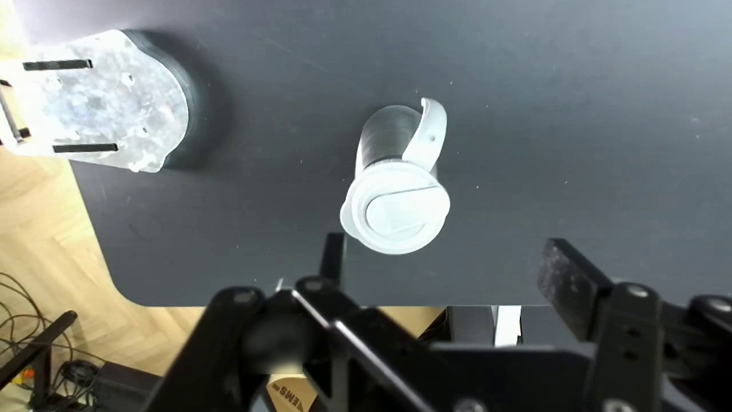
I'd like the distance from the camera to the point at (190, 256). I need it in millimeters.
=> roughly 686 millimeters
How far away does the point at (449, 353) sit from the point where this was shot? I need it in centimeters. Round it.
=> roughly 10 centimeters
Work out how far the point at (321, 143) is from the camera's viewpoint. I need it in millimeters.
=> roughly 595 millimeters
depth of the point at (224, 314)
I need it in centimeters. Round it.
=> roughly 10 centimeters
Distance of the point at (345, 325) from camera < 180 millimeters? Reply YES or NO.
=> YES
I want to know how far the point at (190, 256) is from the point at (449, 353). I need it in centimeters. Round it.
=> roughly 67 centimeters
